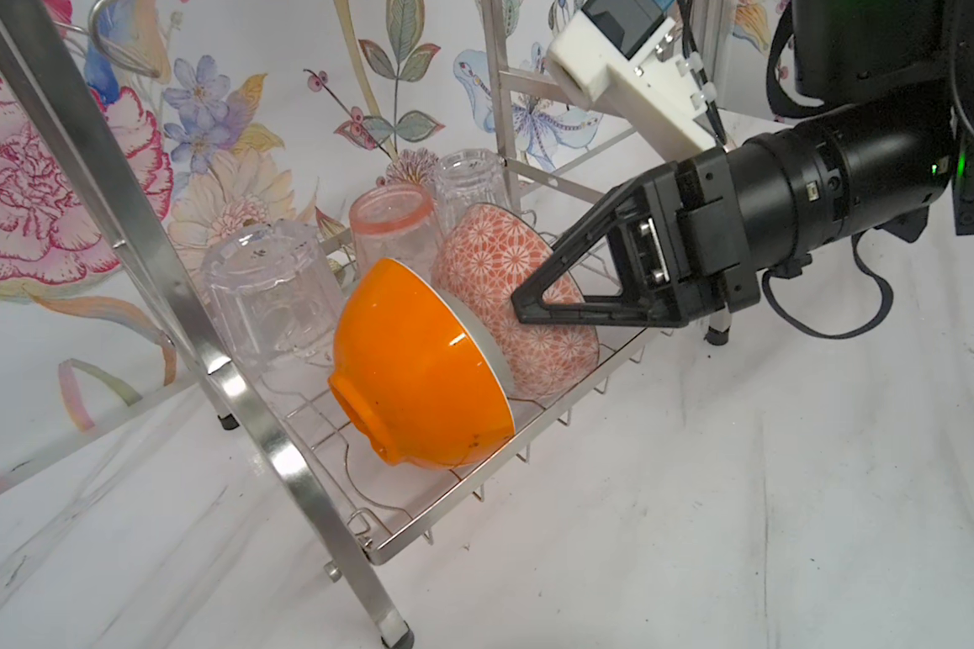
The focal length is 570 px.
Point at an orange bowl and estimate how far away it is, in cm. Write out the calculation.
Position in the image: (420, 369)
Edge pixels: (349, 298), (474, 461)
Size in the image = √((474 − 349)² + (461 − 298)²) = 205 px
Real size ≈ 9.8 cm
Distance from the camera = focal length × real size ÷ size in the image = 570 × 9.8 ÷ 205 = 27.2 cm
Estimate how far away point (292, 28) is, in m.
0.472
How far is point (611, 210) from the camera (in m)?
0.256
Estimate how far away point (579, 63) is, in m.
0.255
